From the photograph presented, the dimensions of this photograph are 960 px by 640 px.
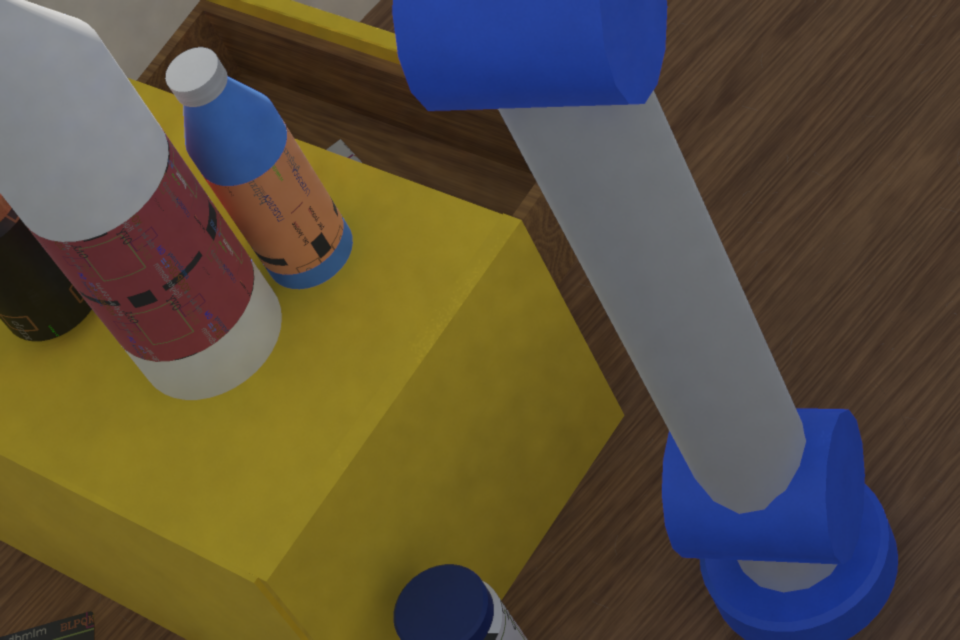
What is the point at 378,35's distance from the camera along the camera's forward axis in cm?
154.3

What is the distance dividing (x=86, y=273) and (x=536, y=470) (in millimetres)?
328

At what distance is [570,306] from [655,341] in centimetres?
42.0

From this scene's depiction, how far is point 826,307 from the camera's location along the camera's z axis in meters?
1.55

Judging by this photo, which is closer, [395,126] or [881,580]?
[881,580]

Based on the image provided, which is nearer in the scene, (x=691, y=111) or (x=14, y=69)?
(x=14, y=69)

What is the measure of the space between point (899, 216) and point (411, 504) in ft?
1.29

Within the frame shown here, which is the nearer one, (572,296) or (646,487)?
(646,487)

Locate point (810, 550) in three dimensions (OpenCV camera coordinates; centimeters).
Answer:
(17.9, 12.5, 134.0)

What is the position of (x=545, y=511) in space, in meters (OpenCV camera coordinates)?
(0.040, 0.118, 1.520)

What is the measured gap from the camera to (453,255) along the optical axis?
1.40 metres

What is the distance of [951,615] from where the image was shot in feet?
4.62

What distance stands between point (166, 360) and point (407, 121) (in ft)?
0.96

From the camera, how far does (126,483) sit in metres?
1.39

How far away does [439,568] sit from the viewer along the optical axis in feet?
4.55

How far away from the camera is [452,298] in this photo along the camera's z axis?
1.38 m

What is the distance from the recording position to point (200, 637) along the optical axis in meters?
1.54
